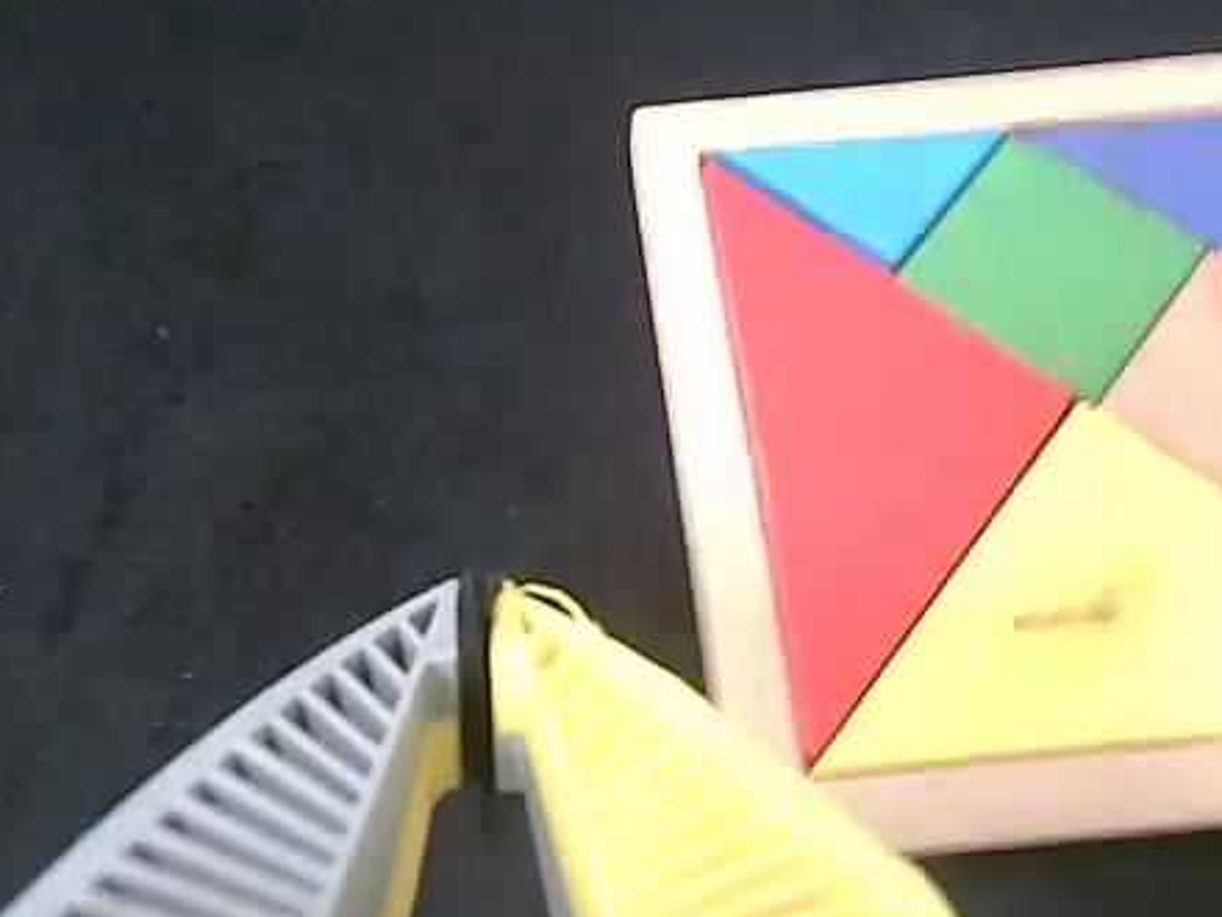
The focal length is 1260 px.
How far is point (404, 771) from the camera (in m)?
0.107
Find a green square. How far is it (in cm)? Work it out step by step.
Position in the image: (1048, 259)
Endpoints: (959, 199), (1148, 326)
Size in the image = sqrt((1148 - 959)**2 + (326 - 199)**2) = 228 px
Physical size ~ 3.5 cm
Depth = focal length * physical size / size in the image = 1260 * 3.5 / 228 = 19.3 cm
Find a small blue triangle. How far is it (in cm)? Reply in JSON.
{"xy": [876, 190], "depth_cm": 20.6}
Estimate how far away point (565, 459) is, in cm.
19.5
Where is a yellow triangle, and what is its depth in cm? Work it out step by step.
Position in the image: (1128, 607)
Endpoints: (1107, 415), (1139, 744)
Size in the image = sqrt((1139 - 1107)**2 + (744 - 415)**2) = 331 px
Physical size ~ 4.8 cm
Depth = focal length * physical size / size in the image = 1260 * 4.8 / 331 = 18.3 cm
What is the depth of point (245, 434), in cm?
19.8
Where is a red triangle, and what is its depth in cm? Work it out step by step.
Position in the image: (892, 423)
Endpoints: (753, 463), (1065, 410)
Size in the image = sqrt((1065 - 753)**2 + (463 - 410)**2) = 316 px
Physical size ~ 4.8 cm
Depth = focal length * physical size / size in the image = 1260 * 4.8 / 316 = 19.1 cm
